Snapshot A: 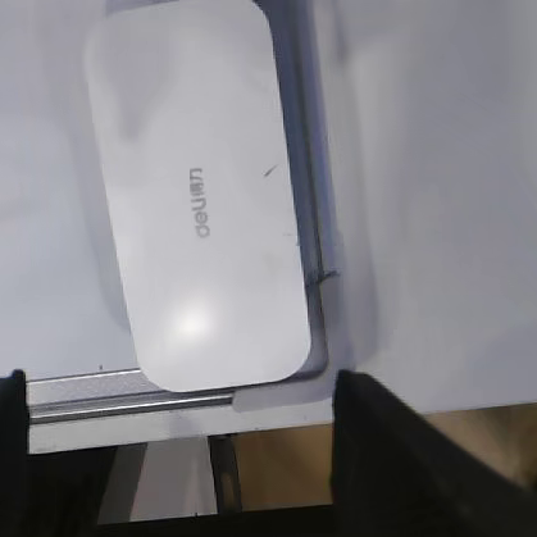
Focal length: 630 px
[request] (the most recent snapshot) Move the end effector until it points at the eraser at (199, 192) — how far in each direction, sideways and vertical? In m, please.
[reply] 0.009 m to the right / 0.015 m up
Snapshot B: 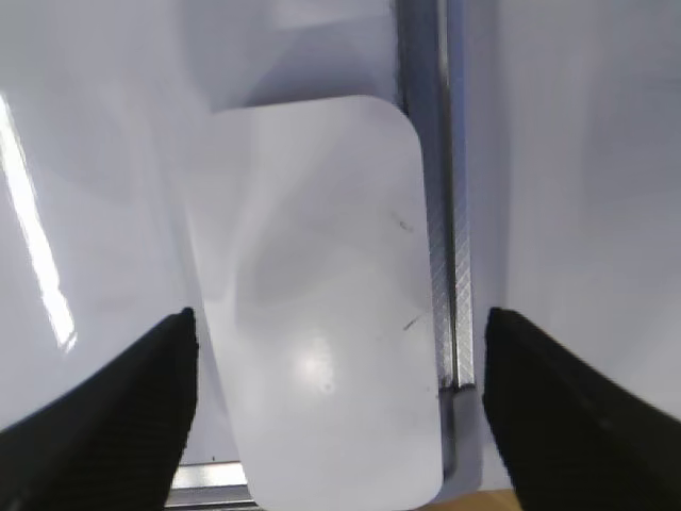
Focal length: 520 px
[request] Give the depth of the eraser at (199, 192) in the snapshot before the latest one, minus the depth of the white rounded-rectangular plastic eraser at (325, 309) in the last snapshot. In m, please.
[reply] 0.066 m
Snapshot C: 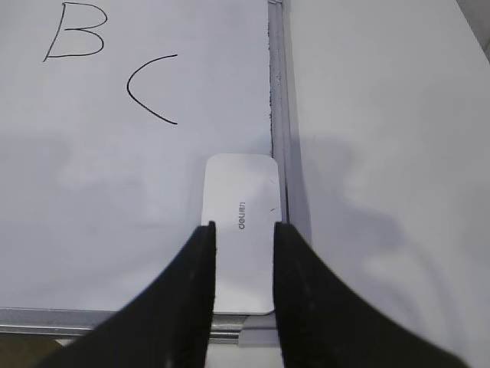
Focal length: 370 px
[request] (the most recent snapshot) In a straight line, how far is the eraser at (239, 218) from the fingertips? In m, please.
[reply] about 0.164 m
